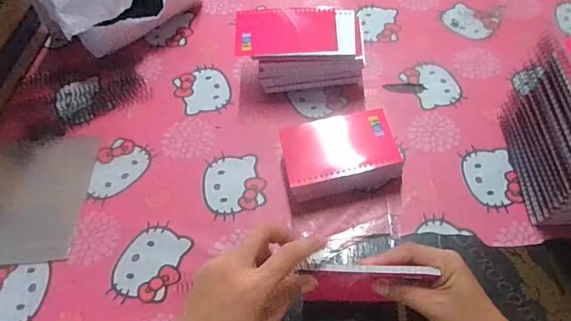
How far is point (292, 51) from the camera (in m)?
0.55
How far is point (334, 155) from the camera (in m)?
0.48
